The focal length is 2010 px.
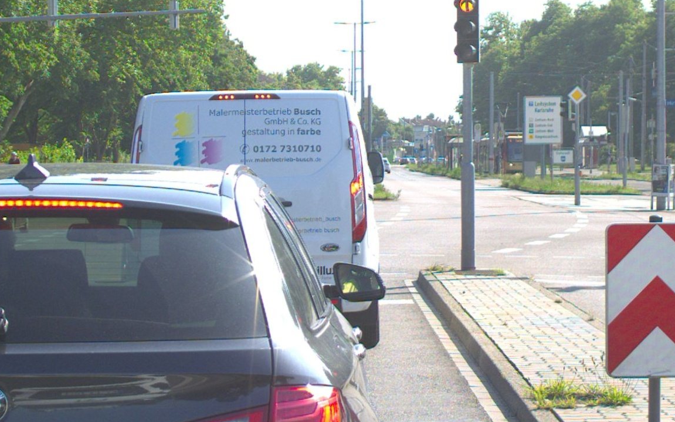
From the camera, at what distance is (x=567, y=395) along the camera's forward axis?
37.0 feet

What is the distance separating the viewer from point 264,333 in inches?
186

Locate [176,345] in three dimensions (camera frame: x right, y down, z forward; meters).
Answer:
(-0.38, 0.31, 4.74)

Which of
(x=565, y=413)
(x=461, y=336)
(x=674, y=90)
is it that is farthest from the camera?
(x=674, y=90)

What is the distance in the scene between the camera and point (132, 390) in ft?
14.8

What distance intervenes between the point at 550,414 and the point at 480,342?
4933 mm

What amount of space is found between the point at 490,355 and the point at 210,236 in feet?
32.3

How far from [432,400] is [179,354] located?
7876 mm

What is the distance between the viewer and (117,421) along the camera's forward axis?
14.9ft

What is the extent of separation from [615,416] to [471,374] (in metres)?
3.61

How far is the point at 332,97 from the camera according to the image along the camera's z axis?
1481 cm

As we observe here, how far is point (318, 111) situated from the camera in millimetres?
14798

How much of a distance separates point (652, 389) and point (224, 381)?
7539mm

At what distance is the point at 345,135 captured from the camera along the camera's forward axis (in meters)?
14.8

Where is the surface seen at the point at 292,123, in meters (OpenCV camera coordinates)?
(-0.33, -0.64, 14.75)

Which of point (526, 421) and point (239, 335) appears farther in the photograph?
point (526, 421)

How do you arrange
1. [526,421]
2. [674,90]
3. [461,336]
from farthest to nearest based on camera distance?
[674,90] → [461,336] → [526,421]

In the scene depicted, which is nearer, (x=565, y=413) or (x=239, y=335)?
(x=239, y=335)

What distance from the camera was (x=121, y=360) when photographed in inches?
181

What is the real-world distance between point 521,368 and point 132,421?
28.4 ft

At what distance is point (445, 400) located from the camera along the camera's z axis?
12.2 meters

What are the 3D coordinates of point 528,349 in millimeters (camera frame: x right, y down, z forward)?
(1357, 973, 14286)
